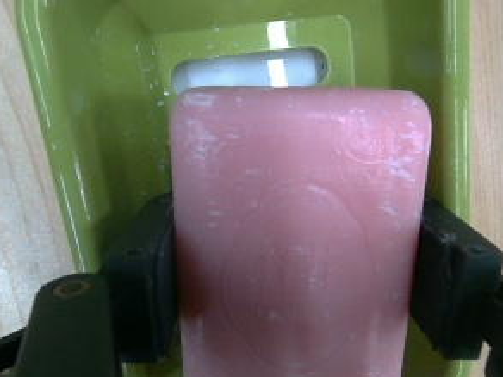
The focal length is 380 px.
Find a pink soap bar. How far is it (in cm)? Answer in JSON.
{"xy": [300, 159], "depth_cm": 6.2}
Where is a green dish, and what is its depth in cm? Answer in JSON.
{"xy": [105, 47], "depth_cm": 8.4}
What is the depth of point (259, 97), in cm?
6.2
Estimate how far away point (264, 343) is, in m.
0.070
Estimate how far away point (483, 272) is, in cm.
6.4
